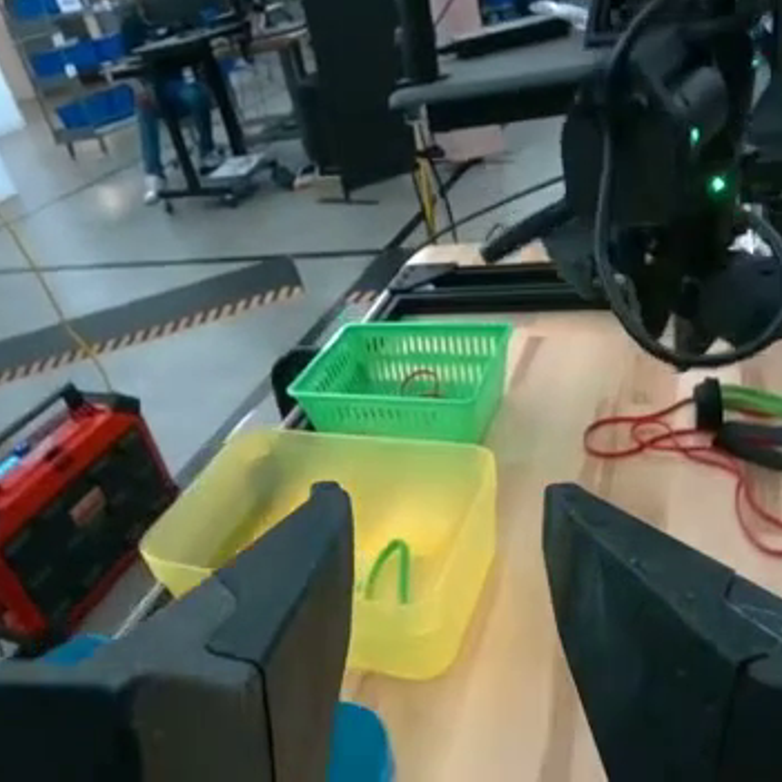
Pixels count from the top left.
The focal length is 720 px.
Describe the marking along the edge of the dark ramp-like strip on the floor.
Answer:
Diagonal hazard stripes
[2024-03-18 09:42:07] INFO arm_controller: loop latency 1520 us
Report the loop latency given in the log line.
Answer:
The loop latency is 1520 us.
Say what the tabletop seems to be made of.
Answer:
The tabletop seems to be made of wood.
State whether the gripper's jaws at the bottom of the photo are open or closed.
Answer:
The gripper's jaws are open.
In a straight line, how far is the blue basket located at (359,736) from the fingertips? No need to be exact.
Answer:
227 millimetres
